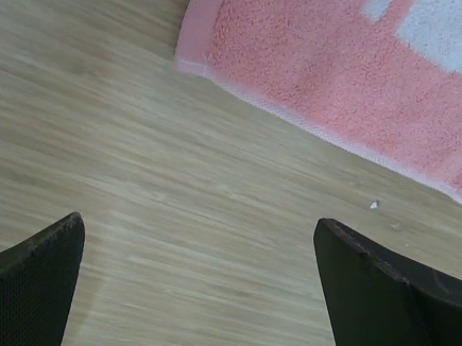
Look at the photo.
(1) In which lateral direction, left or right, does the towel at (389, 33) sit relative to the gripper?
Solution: right
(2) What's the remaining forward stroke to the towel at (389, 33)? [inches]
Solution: 3.0
